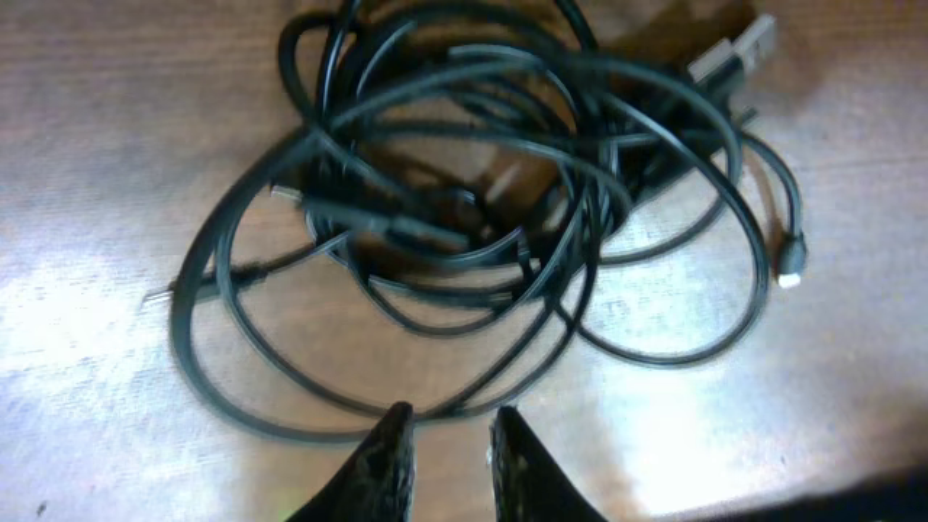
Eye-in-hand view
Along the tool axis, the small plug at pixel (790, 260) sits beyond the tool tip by 9.2 centimetres.
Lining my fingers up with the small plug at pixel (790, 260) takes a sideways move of 12.6 centimetres to the right.
